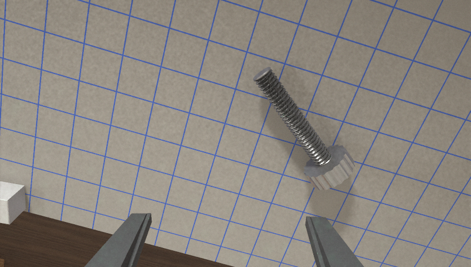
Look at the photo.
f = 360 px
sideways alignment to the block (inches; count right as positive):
-7.6
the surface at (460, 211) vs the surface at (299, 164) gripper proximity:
surface at (299, 164)
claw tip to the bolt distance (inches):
5.2
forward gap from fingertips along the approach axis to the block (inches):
4.8
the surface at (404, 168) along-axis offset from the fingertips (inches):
5.1
